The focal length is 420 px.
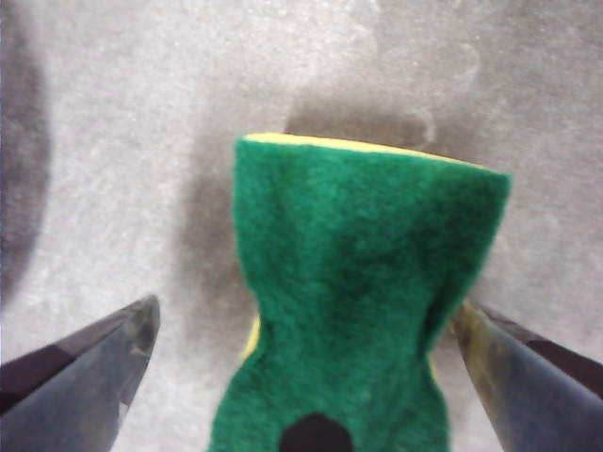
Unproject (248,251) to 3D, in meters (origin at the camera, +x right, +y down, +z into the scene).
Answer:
(-0.016, 0.007, 0.113)

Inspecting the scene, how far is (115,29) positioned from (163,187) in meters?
0.055

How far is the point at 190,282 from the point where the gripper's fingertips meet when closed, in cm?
4.3

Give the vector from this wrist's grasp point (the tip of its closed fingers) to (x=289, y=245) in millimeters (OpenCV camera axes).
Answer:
(-5, -21, -26)

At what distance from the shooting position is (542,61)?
0.130 meters

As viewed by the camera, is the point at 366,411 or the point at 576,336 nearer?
the point at 366,411

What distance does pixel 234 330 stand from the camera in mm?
146

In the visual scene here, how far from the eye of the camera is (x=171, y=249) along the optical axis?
14.7cm

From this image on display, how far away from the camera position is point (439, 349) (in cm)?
14.1

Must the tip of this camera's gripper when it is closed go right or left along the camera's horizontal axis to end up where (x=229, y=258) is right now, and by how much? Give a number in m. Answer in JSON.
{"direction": "left", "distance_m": 0.027}

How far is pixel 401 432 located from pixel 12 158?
15.5 cm

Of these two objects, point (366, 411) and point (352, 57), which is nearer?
point (366, 411)

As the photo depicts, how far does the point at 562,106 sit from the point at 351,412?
0.110 m

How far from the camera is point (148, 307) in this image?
0.391 feet

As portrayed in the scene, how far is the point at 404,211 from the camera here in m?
0.102

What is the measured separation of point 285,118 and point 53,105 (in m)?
0.081

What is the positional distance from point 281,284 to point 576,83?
4.26 inches

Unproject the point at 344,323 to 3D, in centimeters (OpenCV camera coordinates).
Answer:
(0.9, 2.5, 10.8)

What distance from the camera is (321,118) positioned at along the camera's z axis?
0.451ft

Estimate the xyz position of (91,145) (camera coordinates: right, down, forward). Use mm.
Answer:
(-75, -27, 147)

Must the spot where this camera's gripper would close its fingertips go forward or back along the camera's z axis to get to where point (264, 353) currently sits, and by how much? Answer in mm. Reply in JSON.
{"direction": "back", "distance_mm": 18}

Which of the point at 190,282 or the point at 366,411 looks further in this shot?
the point at 190,282

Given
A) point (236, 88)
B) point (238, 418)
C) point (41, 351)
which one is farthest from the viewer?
point (236, 88)

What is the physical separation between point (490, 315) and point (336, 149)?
6.3 centimetres

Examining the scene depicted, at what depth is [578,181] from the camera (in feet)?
0.434

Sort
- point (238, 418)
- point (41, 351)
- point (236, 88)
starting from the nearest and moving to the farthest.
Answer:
point (41, 351) < point (238, 418) < point (236, 88)

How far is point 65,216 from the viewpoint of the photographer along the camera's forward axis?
15.0 cm
